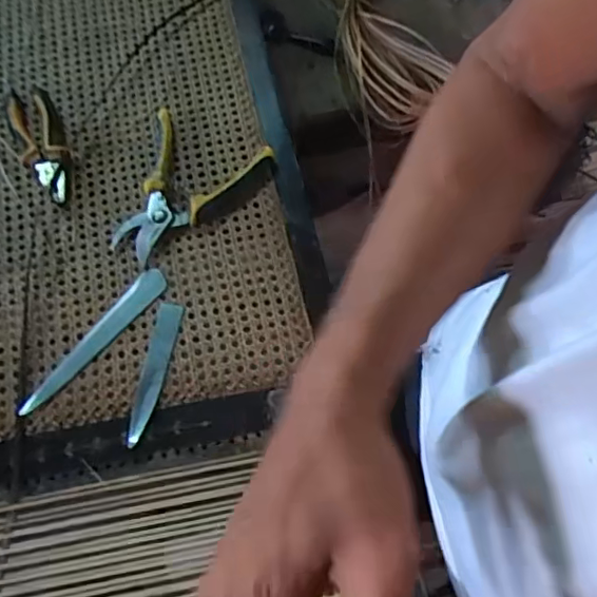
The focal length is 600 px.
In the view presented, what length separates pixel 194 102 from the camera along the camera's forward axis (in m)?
0.697

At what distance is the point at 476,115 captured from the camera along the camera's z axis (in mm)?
315

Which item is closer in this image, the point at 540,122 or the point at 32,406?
the point at 540,122

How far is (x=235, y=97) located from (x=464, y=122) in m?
0.438

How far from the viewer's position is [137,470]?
53.9 cm

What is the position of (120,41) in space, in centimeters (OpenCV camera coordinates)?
(-21.7, -31.3, 72.7)

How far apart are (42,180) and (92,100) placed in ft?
0.398

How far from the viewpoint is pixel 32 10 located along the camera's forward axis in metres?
0.754

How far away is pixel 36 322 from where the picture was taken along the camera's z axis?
594mm

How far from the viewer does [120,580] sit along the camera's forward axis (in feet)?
1.559

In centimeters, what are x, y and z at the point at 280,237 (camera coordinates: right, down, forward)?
(-2.0, -6.3, 62.8)

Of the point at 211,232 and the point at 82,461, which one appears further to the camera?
the point at 211,232

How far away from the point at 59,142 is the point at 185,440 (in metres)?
0.361

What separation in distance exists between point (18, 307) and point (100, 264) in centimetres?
9.1

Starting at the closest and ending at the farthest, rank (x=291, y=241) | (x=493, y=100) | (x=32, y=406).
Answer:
(x=493, y=100)
(x=32, y=406)
(x=291, y=241)

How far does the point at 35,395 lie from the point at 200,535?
20.9 cm

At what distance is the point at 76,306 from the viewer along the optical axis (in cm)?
60.1

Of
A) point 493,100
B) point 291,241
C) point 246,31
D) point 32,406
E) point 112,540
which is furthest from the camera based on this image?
point 246,31

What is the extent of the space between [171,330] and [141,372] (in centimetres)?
4.9

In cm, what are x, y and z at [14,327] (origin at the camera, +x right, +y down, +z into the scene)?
(-28.2, 2.9, 59.2)

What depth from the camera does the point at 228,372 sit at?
577mm

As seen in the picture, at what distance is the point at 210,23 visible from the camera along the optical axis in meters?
0.735

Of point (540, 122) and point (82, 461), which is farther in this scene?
point (82, 461)
